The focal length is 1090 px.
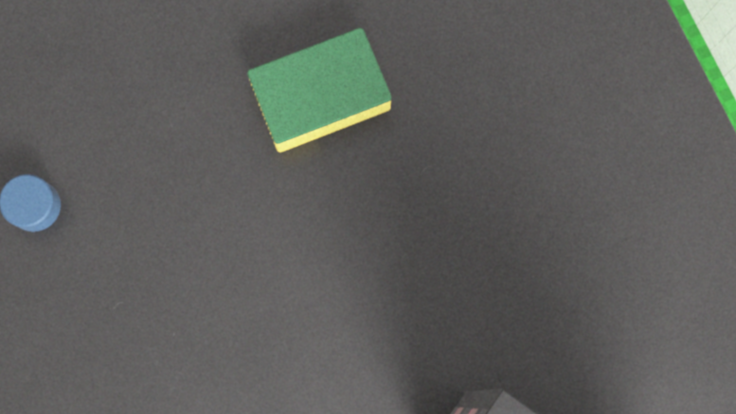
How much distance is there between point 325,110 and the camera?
82.0 cm

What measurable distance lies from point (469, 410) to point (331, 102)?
0.26 meters

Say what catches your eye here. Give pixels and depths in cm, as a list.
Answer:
- cylinder (29, 203): 81.3 cm
- sponge (320, 89): 82.3 cm

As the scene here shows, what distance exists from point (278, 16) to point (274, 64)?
0.193 feet

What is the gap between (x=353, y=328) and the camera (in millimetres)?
824

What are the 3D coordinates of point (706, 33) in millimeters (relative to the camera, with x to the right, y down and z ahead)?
(487, -250, 1577)

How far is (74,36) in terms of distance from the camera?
861mm

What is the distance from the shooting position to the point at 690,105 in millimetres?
857

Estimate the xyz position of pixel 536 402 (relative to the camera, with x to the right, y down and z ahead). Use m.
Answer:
(0.126, 0.145, 0.816)

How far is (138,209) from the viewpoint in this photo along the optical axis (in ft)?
2.75

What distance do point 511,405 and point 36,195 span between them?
0.40 m

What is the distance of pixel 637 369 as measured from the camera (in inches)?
32.31

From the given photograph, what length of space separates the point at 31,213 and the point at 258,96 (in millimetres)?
189

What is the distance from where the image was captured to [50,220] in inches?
32.50

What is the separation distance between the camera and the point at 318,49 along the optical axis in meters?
0.83
